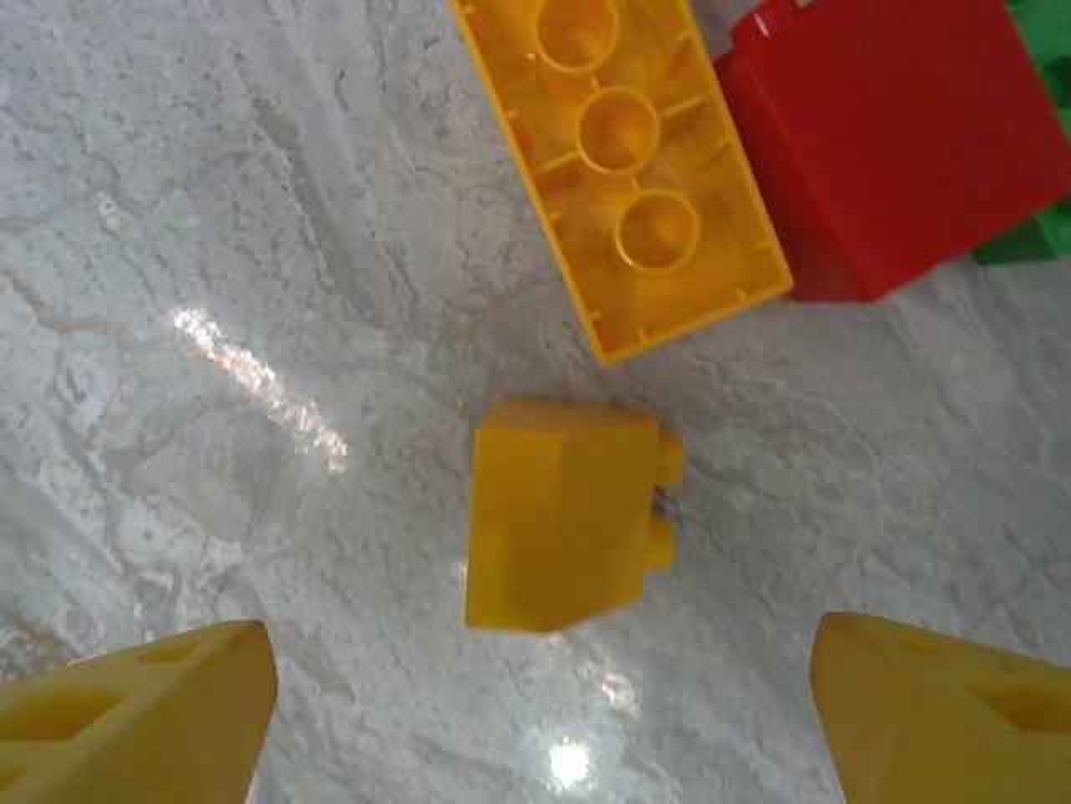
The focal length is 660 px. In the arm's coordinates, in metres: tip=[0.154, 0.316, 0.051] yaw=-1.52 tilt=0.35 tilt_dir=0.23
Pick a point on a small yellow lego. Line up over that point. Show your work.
Small yellow lego: pixel (561, 511)
Spot straight below the gripper: (547, 633)
Error right in the image ≈ 0.003 m
Error up in the image ≈ 0.019 m
Image right, in the arm's axes = (cos(yaw), sin(yaw)) = (cos(-1.52), sin(-1.52)) = (0.051, -0.999)
Image up, in the arm's axes = (-sin(yaw), cos(yaw)) = (0.999, 0.051)
Move = error right × image right + error up × image up = 0.003 × (0.051, -0.999) + 0.019 × (0.999, 0.051) = (0.019, -0.002) m
Goal = tip + move = (0.154, 0.316) + (0.019, -0.002) = (0.173, 0.314) m
Distance to move = √(0.019² + (-0.002)²) = 0.019 m
Lined up already (within 0.02 m)? 0.019 < 0.02, so yes
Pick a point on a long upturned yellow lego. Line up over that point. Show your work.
Long upturned yellow lego: pixel (628, 159)
Spot straight below the gripper: (547, 633)
Error right in the image ≈ 0.014 m
Error up in the image ≈ 0.073 m
Image right, in the arm's axes = (cos(yaw), sin(yaw)) = (cos(-1.52), sin(-1.52)) = (0.051, -0.999)
Image up, in the arm's axes = (-sin(yaw), cos(yaw)) = (0.999, 0.051)
Move = error right × image right + error up × image up = 0.014 × (0.051, -0.999) + 0.073 × (0.999, 0.051) = (0.074, -0.010) m
Goal = tip + move = (0.154, 0.316) + (0.074, -0.010) = (0.228, 0.306) m
Distance to move = √(0.074² + (-0.010)²) = 0.075 m
Lined up already (within 0.02 m)? 0.075 ≥ 0.02, so no
